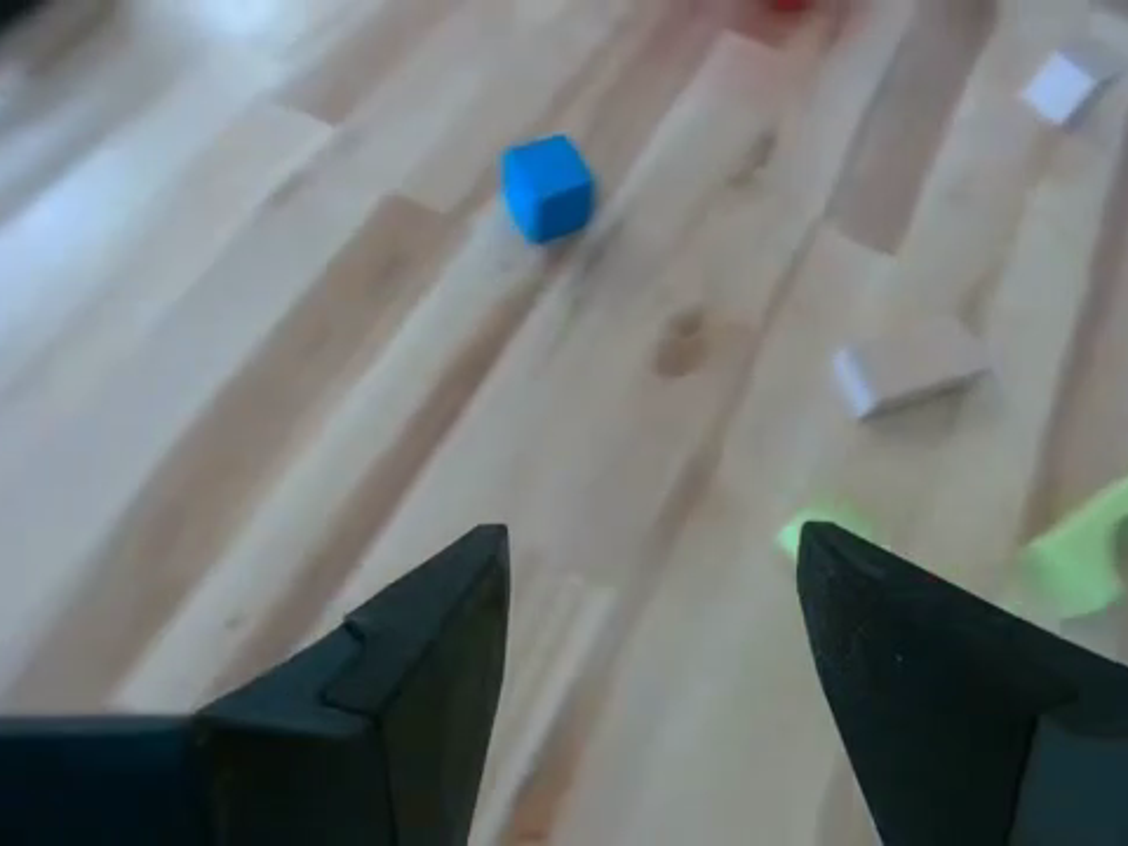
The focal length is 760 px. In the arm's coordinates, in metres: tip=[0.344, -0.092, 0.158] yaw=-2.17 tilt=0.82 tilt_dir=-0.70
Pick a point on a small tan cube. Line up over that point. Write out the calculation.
Small tan cube: pixel (901, 367)
Spot straight below the gripper: (572, 710)
Error right in the image ≈ 0.136 m
Error up in the image ≈ 0.136 m
Image right, in the arm's axes = (cos(yaw), sin(yaw)) = (cos(-2.17), sin(-2.17)) = (-0.564, -0.826)
Image up, in the arm's axes = (-sin(yaw), cos(yaw)) = (0.826, -0.564)
Move = error right × image right + error up × image up = 0.136 × (-0.564, -0.826) + 0.136 × (0.826, -0.564) = (0.036, -0.189) m
Target = tip + move = (0.344, -0.092) + (0.036, -0.189) = (0.380, -0.281) m
Distance to move = √(0.036² + (-0.189)²) = 0.192 m
Lined up before moving (within 0.02 m)? 0.192 ≥ 0.02, so no
